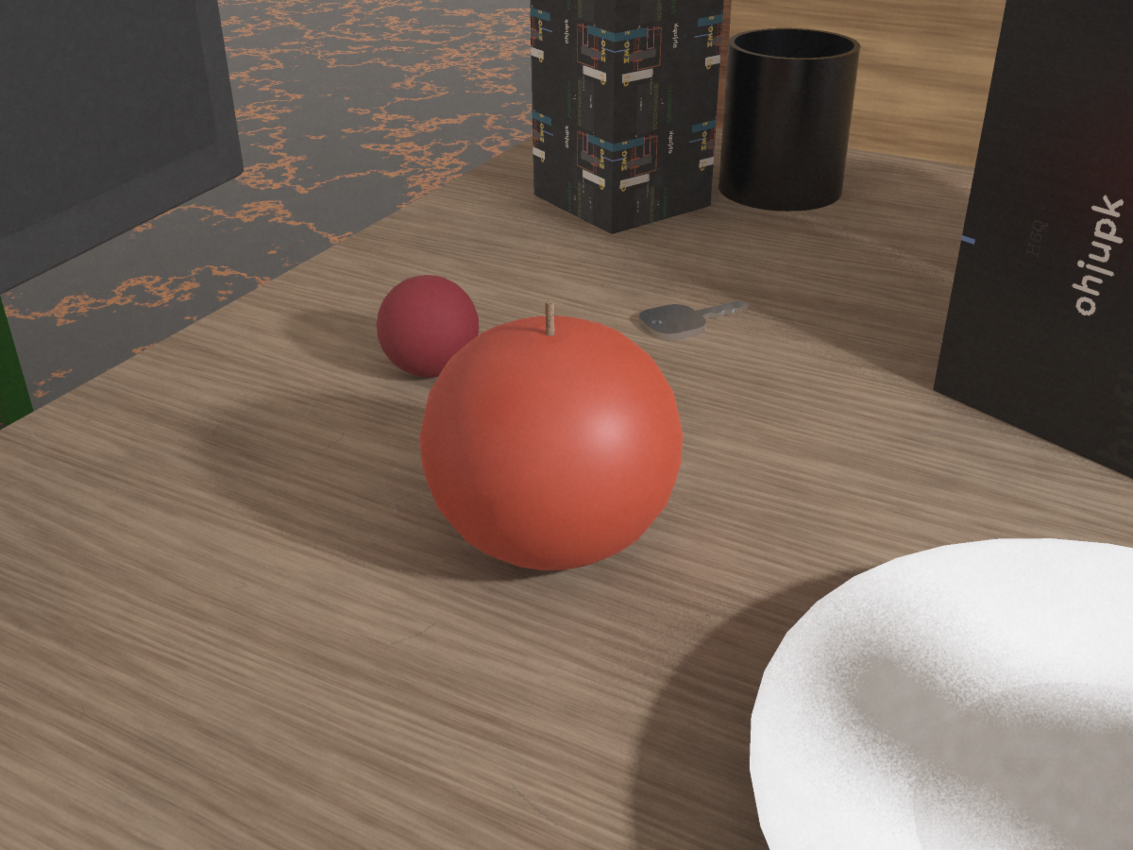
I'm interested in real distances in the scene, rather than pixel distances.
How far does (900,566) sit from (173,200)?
0.22 meters

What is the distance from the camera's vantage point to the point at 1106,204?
367mm

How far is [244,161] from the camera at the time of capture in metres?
2.97

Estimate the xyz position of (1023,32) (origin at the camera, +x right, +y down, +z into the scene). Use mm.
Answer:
(146, -126, 368)

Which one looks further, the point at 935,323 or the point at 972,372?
the point at 935,323

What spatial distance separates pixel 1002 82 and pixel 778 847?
0.26 m

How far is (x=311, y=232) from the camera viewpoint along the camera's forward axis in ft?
8.39

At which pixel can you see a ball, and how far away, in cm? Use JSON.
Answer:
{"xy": [426, 324], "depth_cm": 43.0}

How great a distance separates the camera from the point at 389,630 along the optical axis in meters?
0.33

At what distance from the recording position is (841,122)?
0.59 m

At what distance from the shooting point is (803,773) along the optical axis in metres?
0.26

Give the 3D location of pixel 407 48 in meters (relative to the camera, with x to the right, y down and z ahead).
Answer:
(-0.549, -1.299, 3.970)

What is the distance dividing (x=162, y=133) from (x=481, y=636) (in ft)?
0.52

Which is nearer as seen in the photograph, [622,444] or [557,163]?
[622,444]

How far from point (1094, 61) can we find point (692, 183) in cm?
26.3

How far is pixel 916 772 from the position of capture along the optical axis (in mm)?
280

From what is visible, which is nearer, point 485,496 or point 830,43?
point 485,496

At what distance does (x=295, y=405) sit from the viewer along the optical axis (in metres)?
0.44
